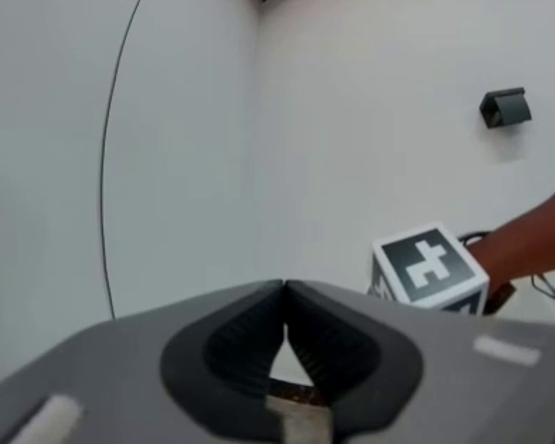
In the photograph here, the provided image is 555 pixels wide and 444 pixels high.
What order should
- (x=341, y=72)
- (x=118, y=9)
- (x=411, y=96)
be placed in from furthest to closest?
(x=341, y=72) → (x=411, y=96) → (x=118, y=9)

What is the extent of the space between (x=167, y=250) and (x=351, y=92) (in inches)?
39.13

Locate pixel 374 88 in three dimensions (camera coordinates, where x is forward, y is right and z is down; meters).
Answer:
(0.802, 0.455, -0.596)

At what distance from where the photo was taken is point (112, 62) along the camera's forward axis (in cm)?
37.7

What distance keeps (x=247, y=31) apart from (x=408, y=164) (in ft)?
4.046

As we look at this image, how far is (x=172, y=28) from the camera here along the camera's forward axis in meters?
0.526

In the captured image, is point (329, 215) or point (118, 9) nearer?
point (118, 9)

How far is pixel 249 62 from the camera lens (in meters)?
1.023

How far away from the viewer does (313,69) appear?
0.936 metres

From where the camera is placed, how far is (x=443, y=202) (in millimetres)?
690

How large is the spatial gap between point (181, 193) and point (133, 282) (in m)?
0.293

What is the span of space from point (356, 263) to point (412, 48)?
1049 millimetres

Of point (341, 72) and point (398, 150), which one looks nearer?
point (398, 150)

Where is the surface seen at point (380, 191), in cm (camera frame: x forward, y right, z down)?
(79.5, 40.7, -10.9)

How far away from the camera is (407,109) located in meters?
0.744

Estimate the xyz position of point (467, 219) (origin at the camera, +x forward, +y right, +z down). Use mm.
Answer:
(649, 702, 26)

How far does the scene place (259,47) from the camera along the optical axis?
1109 millimetres

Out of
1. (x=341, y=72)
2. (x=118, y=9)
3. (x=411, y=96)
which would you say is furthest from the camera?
(x=341, y=72)

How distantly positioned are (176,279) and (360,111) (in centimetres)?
97.0

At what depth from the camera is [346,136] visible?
85.7cm

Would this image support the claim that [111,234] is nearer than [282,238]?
Yes

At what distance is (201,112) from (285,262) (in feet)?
2.323

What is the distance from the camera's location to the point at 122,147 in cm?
44.8
